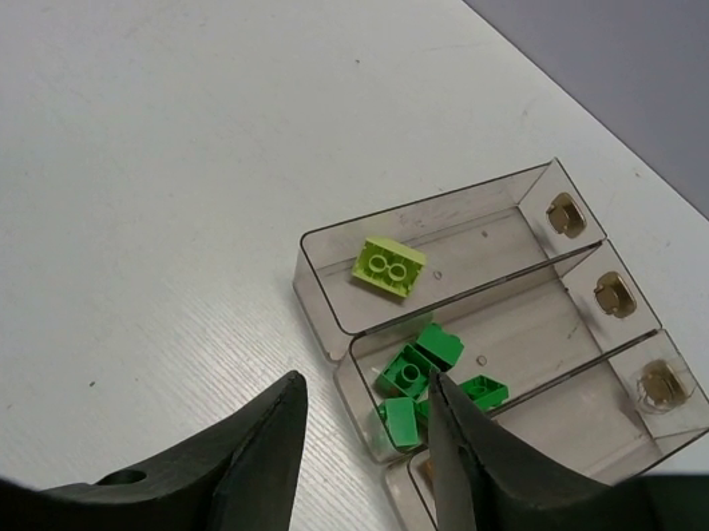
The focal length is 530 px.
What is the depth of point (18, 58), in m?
0.403
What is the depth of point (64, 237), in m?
0.362
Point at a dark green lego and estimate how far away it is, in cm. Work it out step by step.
Position in the image: (439, 345)
Edges: (424, 331), (457, 360)
Size in pixels = sqrt((457 - 424)**2 + (360 - 331)**2) = 44 px
Actual size ~ 3.1 cm
Depth = focal length * actual size / size in pixels = 530 * 3.1 / 44 = 37.3 cm
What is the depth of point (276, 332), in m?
0.377
